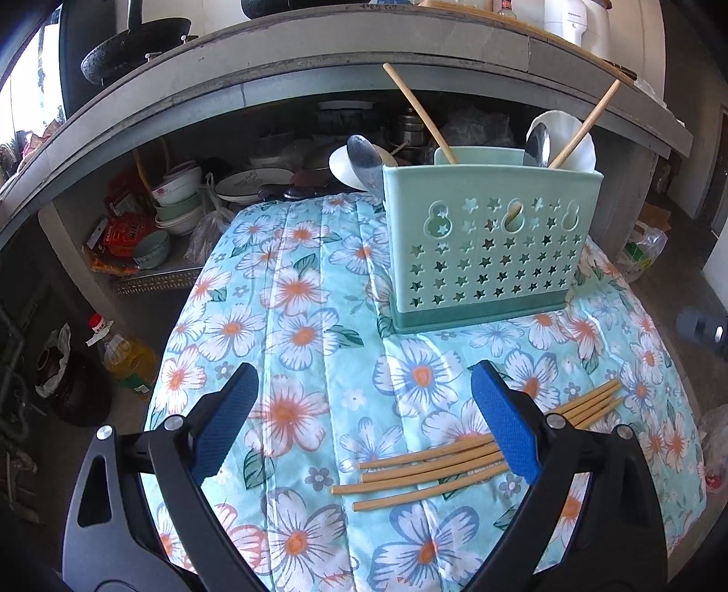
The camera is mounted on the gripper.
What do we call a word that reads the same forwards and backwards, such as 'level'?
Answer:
A word that reads the same in both directions is called a palindrome.
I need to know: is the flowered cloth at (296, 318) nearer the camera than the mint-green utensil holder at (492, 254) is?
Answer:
no
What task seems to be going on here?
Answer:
putting chopsticks away in a holder
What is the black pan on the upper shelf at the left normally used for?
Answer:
frying or cooking food
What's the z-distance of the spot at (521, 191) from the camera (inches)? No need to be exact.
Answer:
6
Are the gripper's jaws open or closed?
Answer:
open
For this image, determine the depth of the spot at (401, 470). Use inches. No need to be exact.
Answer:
6
